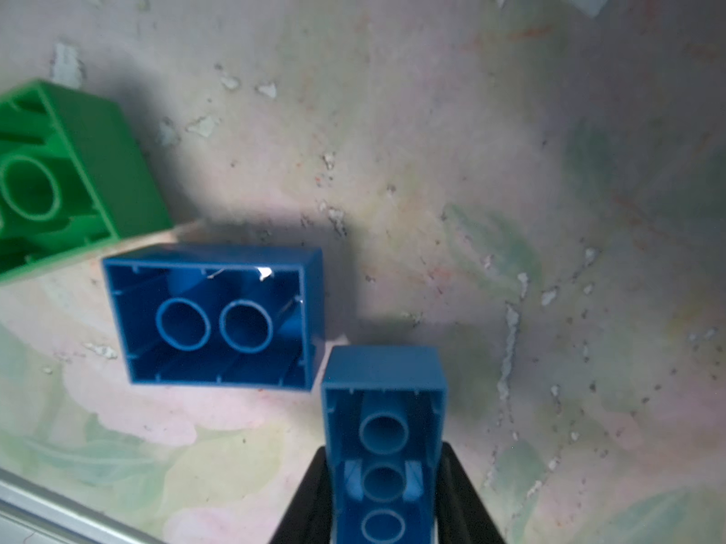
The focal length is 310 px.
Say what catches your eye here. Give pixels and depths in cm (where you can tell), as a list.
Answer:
- blue lego brick [384,377]
- green brick [30,183]: 7.5 cm

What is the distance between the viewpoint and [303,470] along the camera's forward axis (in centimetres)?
11.4

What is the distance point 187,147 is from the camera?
8.7 centimetres

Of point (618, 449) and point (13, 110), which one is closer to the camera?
point (13, 110)

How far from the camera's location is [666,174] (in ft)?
0.26

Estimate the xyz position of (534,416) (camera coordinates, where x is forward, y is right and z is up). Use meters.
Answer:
(0.101, 0.059, -0.046)

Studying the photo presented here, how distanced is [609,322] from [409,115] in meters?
0.08

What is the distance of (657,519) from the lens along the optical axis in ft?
0.36

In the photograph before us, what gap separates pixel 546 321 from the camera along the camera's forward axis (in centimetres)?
9.2

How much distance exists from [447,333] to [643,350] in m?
0.06

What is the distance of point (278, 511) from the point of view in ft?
0.40

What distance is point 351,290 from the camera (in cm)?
9.4

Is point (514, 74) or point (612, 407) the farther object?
point (612, 407)

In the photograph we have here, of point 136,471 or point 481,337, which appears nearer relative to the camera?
point 481,337

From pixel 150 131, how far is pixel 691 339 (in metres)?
0.17

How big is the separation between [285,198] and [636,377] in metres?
0.12

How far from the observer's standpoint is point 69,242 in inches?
3.46

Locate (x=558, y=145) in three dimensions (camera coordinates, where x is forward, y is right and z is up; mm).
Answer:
(80, 52, 31)
